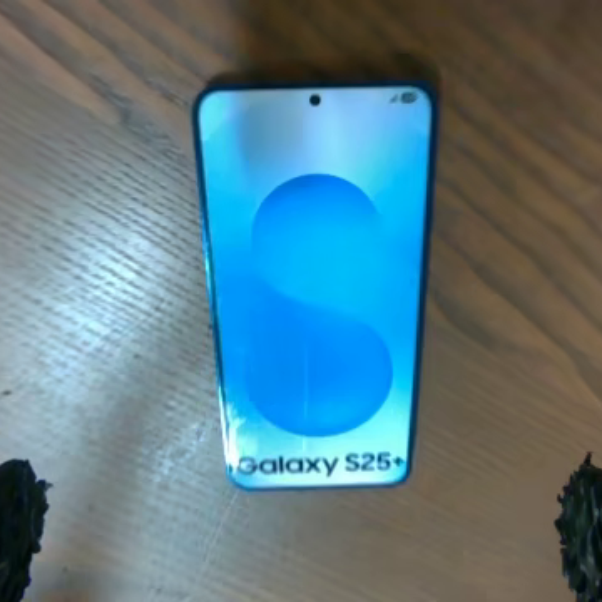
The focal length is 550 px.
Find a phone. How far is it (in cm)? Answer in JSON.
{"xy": [315, 153], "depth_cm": 16.9}
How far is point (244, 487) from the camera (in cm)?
22.3
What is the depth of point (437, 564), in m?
0.26
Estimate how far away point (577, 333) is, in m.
0.21
